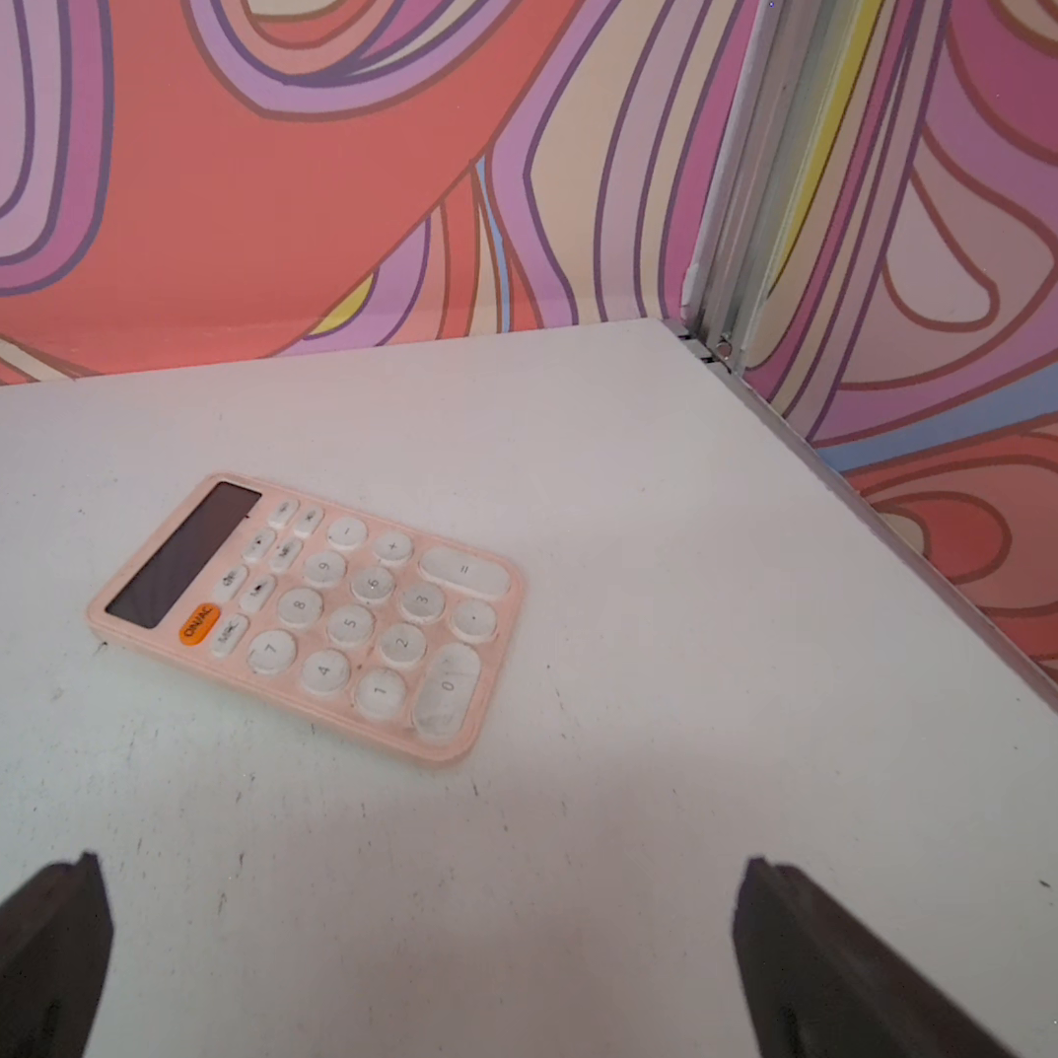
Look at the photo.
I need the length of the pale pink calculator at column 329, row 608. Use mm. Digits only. 141
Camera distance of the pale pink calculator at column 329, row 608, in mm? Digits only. 237
